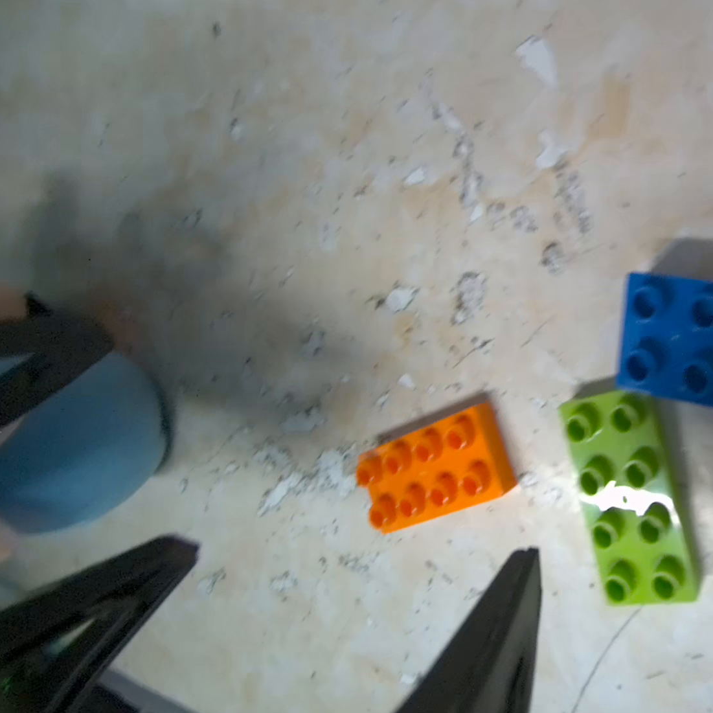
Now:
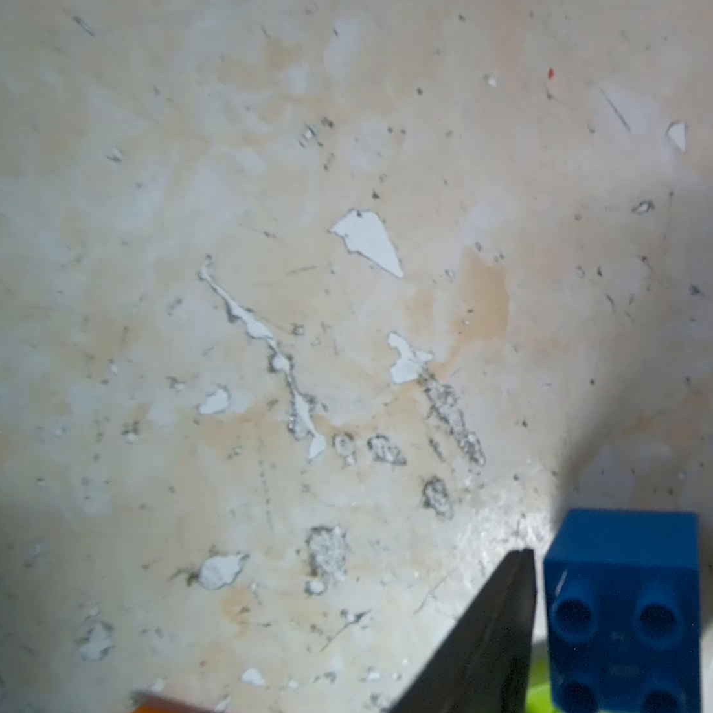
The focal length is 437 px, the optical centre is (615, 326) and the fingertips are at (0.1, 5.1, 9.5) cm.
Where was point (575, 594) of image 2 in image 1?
[647, 289]
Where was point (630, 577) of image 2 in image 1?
[692, 283]
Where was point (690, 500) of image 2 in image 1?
out of view
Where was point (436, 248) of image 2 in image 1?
[584, 67]
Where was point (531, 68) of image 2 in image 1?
out of view
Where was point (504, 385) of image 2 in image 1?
[616, 174]
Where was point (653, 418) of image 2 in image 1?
out of view
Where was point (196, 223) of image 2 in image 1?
[426, 46]
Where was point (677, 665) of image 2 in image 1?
[711, 349]
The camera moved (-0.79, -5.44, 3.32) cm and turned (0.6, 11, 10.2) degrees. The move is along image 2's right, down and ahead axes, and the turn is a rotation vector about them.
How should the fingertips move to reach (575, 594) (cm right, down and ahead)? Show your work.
Same point in image 1: (647, 289)
Lens distortion: small
With the camera's turn undone = (647, 289) rotated by (-0.6, -11, -10.2) degrees = (557, 296)
Parallax in y = 296 - 594 = -298 px
Pixels from centre = 296 - 326 = -30 px
Depth = (focal length · move down - pixels from centre · move ahead) / parallax = (437 · (-5.44) - (-30) · 3.32) / (-298) = (-2377.28 - (-99.6)) / (-298) = -2277.68 / (-298) = 7.6 cm
Right of the camera ≈ -0.7 cm
Down from the camera ≈ 4.4 cm
From the fingertips = (right, down, depth) - fingertips = (-0.7, 4.4, 7.6) - (0.1, 5.1, 9.5) = (-0.8, -0.7, -1.9) cm
Between the fingers? maybe
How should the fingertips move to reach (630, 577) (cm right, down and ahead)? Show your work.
Same point in image 1: (692, 283)
Lens distortion: small
With the camera's turn undone = (692, 283) rotated by (-0.6, -11, -10.2) degrees = (599, 283)
Parallax in y = 283 - 577 = -294 px
Pixels from centre = 283 - 326 = -43 px
Depth = (focal length · move down - pixels from centre · move ahead) / parallax = (437 · (-5.44) - (-43) · 3.32) / (-294) = (-2377.28 - (-142.76)) / (-294) = -2234.52 / (-294) = 7.6 cm
Right of the camera ≈ 0.2 cm
Down from the camera ≈ 4.1 cm
From the fingertips = (right, down, depth) - fingertips = (0.2, 4.1, 7.6) - (0.1, 5.1, 9.5) = (0.1, -1.0, -1.9) cm
Between the fingers? maybe
